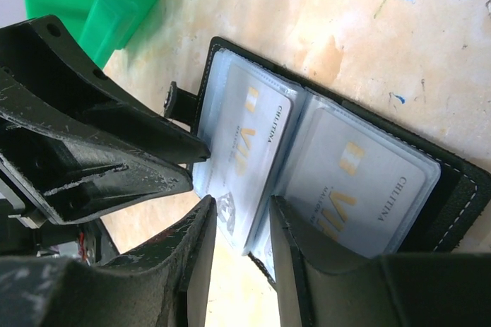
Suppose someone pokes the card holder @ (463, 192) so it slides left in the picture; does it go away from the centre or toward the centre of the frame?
Toward the centre

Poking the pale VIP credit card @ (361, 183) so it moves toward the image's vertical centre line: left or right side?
Right

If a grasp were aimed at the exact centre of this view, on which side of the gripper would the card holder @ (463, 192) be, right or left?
Right

